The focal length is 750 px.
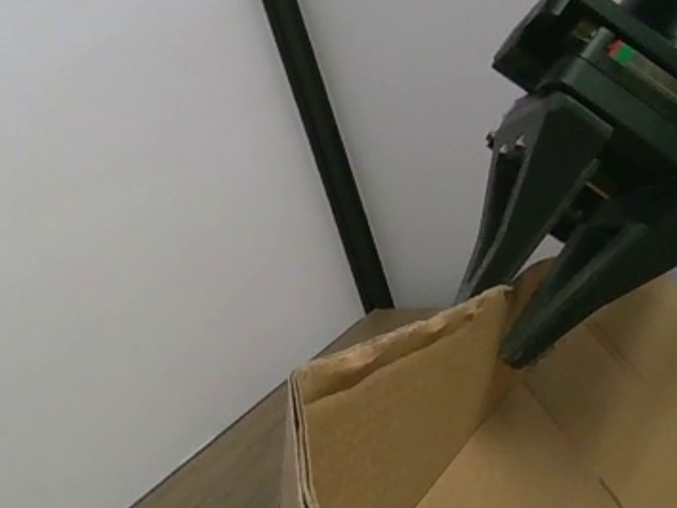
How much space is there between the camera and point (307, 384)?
0.115 m

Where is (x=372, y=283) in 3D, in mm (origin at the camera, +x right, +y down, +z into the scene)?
(44, 40, 985)

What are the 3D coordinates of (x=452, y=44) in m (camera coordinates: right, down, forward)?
(0.117, -0.215, 0.807)

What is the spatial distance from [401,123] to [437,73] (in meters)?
0.075

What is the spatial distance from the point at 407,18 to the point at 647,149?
24.98 inches

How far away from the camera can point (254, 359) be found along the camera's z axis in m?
0.847

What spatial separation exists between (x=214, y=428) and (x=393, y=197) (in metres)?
0.354

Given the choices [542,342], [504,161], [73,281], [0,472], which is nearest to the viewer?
[542,342]

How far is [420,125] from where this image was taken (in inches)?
34.22

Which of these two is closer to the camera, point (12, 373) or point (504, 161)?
point (504, 161)

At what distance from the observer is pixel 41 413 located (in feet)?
2.123

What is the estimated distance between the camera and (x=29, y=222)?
2.165 ft

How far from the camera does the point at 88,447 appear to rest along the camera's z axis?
0.678 meters

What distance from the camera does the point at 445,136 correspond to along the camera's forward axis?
855 mm

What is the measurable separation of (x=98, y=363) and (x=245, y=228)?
241 mm

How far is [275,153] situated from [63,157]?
278 mm

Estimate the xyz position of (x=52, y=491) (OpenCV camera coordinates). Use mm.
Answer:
(-260, 215, 646)

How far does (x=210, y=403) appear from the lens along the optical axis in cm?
79.2

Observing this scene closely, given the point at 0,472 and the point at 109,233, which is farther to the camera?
the point at 109,233

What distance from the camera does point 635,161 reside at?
0.239 meters

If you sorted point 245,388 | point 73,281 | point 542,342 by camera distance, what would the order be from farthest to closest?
point 245,388 > point 73,281 > point 542,342

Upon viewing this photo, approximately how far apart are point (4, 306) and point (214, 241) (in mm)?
248

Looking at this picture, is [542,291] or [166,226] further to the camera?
[166,226]
